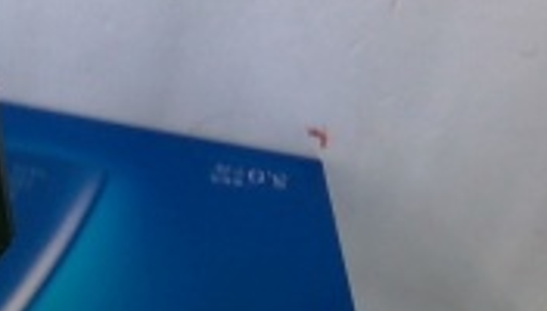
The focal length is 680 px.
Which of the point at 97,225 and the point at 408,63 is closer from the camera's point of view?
the point at 97,225

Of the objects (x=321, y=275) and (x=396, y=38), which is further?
(x=396, y=38)

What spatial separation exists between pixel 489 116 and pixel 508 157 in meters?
0.024

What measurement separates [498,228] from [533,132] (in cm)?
5.4

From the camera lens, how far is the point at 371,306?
36.2 cm

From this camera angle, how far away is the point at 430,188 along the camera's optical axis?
0.333 m

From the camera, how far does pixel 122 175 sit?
26.8 centimetres

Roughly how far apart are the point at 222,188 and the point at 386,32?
100mm

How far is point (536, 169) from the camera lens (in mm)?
332

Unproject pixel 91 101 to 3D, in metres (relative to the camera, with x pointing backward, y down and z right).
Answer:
(-0.304, -0.025, -0.082)

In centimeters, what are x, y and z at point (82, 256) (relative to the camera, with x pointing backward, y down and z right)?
(-21.9, 3.2, -6.1)

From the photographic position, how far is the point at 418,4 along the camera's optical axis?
292 millimetres

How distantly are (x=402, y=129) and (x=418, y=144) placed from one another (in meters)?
0.012

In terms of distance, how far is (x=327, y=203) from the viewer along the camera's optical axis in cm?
28.5

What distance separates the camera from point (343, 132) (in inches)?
12.48

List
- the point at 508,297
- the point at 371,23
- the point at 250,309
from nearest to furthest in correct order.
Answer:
the point at 250,309, the point at 371,23, the point at 508,297

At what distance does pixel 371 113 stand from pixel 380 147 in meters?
0.018

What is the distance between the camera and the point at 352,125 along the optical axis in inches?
12.43

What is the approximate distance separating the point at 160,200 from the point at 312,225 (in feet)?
0.196

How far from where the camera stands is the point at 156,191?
0.863ft

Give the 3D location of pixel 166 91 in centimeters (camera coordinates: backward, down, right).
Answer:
(-30.3, -2.9, -4.8)

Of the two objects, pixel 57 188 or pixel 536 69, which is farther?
pixel 536 69

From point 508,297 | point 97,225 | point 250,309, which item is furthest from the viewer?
point 508,297
